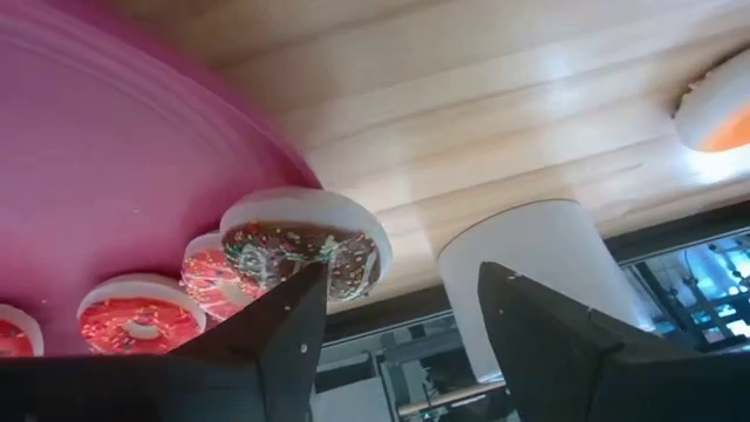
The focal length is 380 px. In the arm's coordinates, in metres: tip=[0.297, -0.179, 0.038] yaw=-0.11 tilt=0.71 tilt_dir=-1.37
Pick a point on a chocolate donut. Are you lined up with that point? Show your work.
Chocolate donut: pixel (307, 254)
Spot straight below the gripper: (368, 153)
Error right in the image ≈ -0.027 m
Error up in the image ≈ 0.008 m, after correcting for the viewing angle (in raw pixels, the point is below the landing spot)
Image right, in the arm's axes = (cos(yaw), sin(yaw)) = (cos(-0.11), sin(-0.11)) = (0.994, -0.110)
Image up, in the arm's axes = (-sin(yaw), cos(yaw)) = (0.110, 0.994)
Move = error right · image right + error up · image up = -0.027 · (0.994, -0.110) + 0.008 · (0.110, 0.994) = (-0.026, 0.011) m
Target = tip + move = (0.297, -0.179) + (-0.026, 0.011) = (0.271, -0.168) m
Distance to move = √((-0.026)² + 0.011²) = 0.028 m
Lined up (within 0.02 m)? 0.028 ≥ 0.02, so no
